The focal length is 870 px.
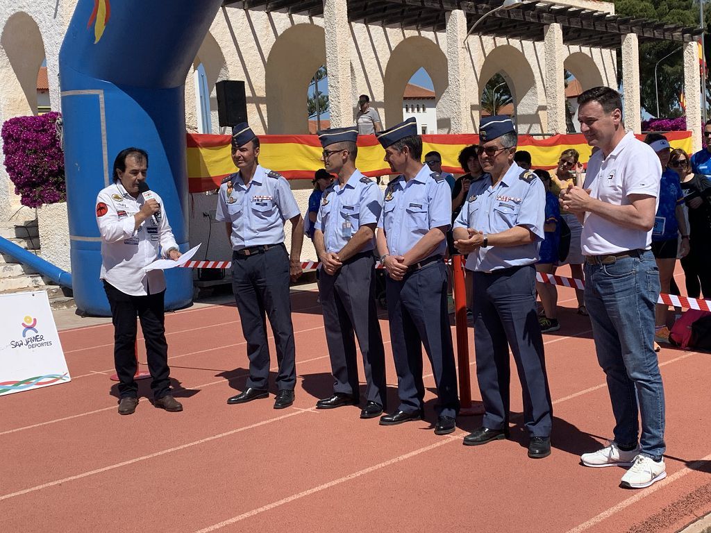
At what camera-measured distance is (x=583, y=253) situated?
191 inches

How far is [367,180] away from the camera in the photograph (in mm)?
6344

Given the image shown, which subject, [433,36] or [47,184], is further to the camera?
[433,36]

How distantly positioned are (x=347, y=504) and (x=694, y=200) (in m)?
5.30

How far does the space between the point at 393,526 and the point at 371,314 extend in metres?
2.27

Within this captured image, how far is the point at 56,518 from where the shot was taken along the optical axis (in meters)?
4.78

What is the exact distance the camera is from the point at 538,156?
57.5 feet

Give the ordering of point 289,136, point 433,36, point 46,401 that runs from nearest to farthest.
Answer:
point 46,401 < point 289,136 < point 433,36

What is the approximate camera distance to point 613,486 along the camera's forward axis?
472cm

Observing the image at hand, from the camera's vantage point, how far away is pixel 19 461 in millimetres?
5902

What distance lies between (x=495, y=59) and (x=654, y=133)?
19360 millimetres

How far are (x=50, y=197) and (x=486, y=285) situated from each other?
437 inches

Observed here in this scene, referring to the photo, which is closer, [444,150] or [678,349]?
[678,349]

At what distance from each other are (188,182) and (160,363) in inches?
252

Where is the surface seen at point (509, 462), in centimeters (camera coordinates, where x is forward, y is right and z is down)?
(519, 92, 118)

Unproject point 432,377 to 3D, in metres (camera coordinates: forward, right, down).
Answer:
(7.70, 0.69, 0.99)

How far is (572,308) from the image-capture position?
10898mm

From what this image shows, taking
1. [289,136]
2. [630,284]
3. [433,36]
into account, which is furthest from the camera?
[433,36]

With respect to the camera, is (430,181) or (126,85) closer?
(430,181)

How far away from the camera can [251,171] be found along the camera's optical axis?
6.92 m

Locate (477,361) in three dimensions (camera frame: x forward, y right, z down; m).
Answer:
(5.50, 0.77, 0.61)

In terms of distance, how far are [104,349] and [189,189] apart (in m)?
4.05

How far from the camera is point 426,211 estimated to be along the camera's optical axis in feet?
19.0
